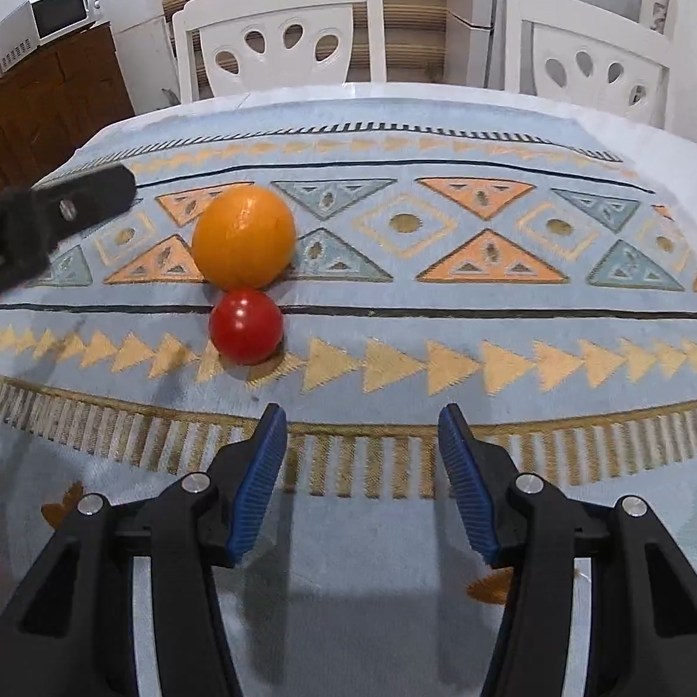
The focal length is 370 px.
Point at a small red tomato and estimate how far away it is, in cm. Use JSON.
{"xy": [246, 325], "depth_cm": 15.0}
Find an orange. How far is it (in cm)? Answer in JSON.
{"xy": [244, 237], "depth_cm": 16.5}
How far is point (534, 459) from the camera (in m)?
0.134
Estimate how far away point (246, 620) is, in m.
0.100
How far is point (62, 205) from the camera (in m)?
0.076
